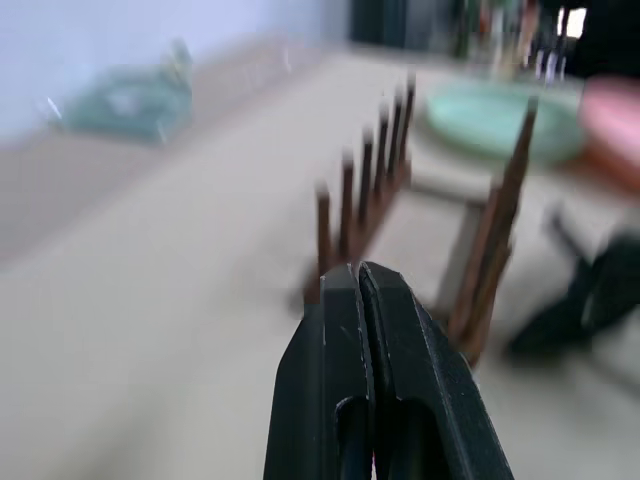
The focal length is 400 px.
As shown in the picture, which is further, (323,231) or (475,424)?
(323,231)

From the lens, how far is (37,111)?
0.484m

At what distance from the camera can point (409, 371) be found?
6.1 cm

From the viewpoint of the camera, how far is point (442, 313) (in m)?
0.266

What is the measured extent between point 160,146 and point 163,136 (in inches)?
0.82

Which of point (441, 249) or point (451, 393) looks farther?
point (441, 249)

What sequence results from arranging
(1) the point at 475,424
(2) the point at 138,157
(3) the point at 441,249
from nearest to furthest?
(1) the point at 475,424
(3) the point at 441,249
(2) the point at 138,157

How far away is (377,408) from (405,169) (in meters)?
0.349

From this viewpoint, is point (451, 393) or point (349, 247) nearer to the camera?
point (451, 393)

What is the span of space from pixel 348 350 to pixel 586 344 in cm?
24.1

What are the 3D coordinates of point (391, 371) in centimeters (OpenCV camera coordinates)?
(1.1, 2.0, 6.1)

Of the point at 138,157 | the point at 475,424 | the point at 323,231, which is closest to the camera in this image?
the point at 475,424

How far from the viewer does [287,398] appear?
6.0 centimetres

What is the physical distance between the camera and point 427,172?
0.406 metres

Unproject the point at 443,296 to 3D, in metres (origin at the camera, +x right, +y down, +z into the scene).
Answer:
(0.089, 0.037, 0.280)

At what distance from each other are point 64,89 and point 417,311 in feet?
1.941

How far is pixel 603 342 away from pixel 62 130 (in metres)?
0.595

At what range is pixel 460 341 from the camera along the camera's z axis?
0.759 ft

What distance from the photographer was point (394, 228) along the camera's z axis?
13.23 inches

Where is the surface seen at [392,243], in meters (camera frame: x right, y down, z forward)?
(0.060, 0.000, 0.322)

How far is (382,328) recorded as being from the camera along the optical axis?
0.068 m

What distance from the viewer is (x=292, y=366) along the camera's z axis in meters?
0.065
